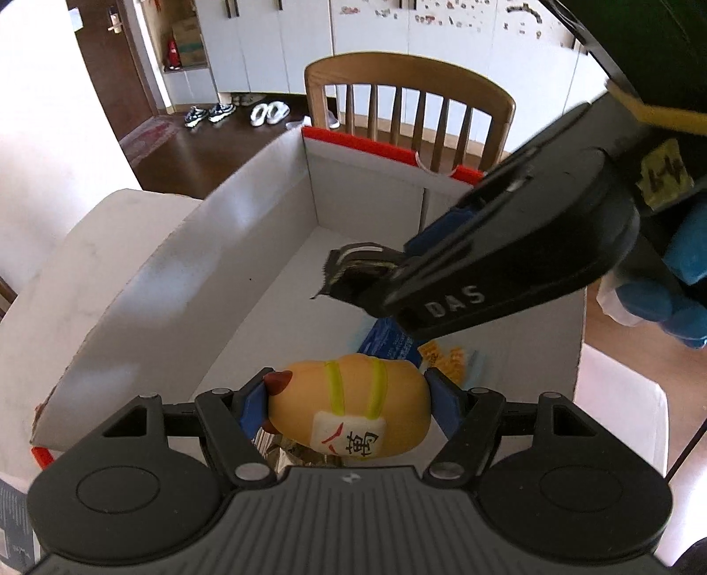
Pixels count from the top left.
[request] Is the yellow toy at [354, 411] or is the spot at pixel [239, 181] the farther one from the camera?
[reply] Probably the spot at pixel [239, 181].
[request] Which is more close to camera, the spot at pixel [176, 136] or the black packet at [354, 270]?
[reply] Going with the black packet at [354, 270].
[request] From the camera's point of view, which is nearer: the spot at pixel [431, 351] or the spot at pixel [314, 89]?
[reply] The spot at pixel [431, 351].
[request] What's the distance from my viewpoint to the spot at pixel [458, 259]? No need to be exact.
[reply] About 91 mm from the camera.
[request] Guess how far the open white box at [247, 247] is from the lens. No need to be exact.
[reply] Around 231 mm.
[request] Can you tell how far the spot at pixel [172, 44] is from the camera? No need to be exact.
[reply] It's 1690 mm away.
